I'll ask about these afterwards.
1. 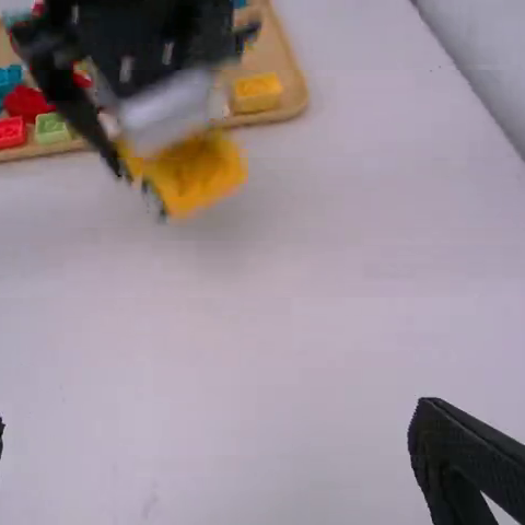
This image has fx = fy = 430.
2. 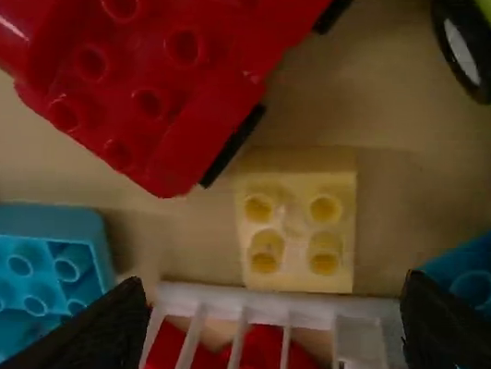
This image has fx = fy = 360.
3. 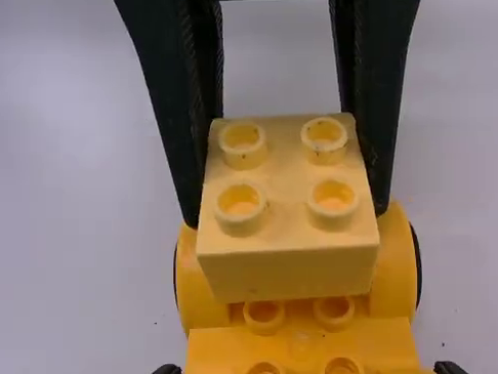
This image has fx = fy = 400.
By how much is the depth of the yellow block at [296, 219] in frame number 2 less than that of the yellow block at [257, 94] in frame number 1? 34.6 cm.
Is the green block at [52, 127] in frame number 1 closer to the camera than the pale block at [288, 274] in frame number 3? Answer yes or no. No.
